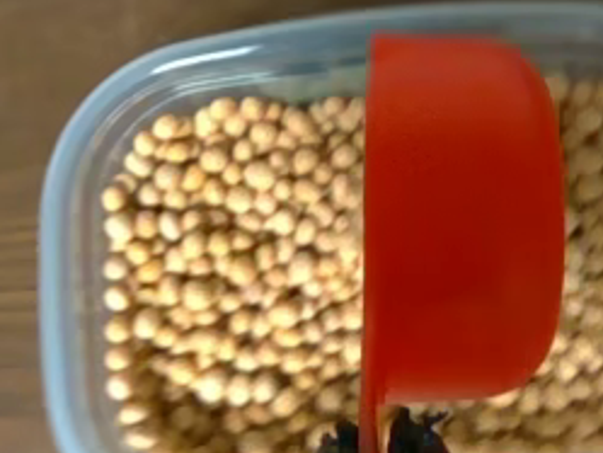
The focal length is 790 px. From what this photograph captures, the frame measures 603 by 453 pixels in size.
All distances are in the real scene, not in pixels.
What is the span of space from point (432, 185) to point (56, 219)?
10.8cm

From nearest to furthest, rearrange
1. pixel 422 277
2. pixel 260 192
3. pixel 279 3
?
pixel 422 277
pixel 260 192
pixel 279 3

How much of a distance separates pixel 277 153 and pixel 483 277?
102 millimetres

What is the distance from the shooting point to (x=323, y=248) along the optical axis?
19.9cm

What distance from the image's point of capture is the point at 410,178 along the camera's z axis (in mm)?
101

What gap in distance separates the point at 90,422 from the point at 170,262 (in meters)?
0.040

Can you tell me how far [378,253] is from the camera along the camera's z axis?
0.100m

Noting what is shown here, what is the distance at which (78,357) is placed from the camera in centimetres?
18.0

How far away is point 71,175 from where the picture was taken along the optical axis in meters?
0.183

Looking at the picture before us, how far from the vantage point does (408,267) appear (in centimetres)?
10.0

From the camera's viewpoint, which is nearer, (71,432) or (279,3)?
(71,432)

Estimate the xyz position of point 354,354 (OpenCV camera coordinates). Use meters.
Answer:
(0.014, 0.033, 0.203)

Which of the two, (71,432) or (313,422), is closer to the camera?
(71,432)

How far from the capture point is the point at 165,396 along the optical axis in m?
0.192

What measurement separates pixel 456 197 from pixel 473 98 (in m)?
0.015

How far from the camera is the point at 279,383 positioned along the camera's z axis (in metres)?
0.199

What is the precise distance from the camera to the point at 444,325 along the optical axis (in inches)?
3.93

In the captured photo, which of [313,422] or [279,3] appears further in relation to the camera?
[279,3]

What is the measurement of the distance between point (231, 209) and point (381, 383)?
0.336 feet

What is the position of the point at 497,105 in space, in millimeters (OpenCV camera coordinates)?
(27, -16, 105)

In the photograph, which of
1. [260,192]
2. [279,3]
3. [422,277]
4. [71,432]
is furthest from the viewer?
[279,3]

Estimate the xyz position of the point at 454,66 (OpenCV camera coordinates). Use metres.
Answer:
(0.022, -0.022, 0.109)

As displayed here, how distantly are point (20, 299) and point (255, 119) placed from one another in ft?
0.370
